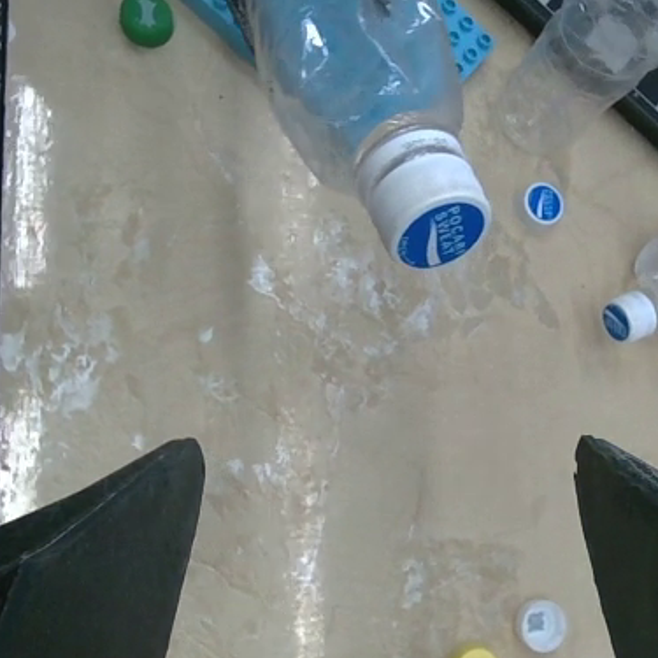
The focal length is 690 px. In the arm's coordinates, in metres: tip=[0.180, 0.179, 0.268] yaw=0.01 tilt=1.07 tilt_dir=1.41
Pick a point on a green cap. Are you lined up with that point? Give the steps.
Green cap: pixel (144, 11)
Going straight down, the gripper lands at: (254, 474)
Error right in the picture ≈ -0.075 m
Error up in the picture ≈ 0.262 m
Picture right, in the arm's axes = (cos(yaw), sin(yaw)) = (cos(0.01), sin(0.01)) = (1.000, 0.010)
Picture up, in the arm's axes = (-sin(yaw), cos(yaw)) = (-0.010, 1.000)
Move = error right × picture right + error up × picture up = -0.075 × (1.000, 0.010) + 0.262 × (-0.010, 1.000) = (-0.078, 0.261) m
Target = tip + move = (0.180, 0.179) + (-0.078, 0.261) = (0.102, 0.440) m
Distance to move = √((-0.078)² + 0.261²) = 0.272 m
Lined up (within 0.02 m)? 0.272 ≥ 0.02, so no
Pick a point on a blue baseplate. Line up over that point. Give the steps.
Blue baseplate: pixel (469, 35)
Going straight down, the gripper lands at: (254, 474)
Error right in the picture ≈ 0.125 m
Error up in the picture ≈ 0.285 m
Picture right, in the arm's axes = (cos(yaw), sin(yaw)) = (cos(0.01), sin(0.01)) = (1.000, 0.010)
Picture up, in the arm's axes = (-sin(yaw), cos(yaw)) = (-0.010, 1.000)
Move = error right × picture right + error up × picture up = 0.125 × (1.000, 0.010) + 0.285 × (-0.010, 1.000) = (0.122, 0.286) m
Target = tip + move = (0.180, 0.179) + (0.122, 0.286) = (0.302, 0.465) m
Distance to move = √(0.122² + 0.286²) = 0.311 m
Lined up already (within 0.02 m)? 0.311 ≥ 0.02, so no
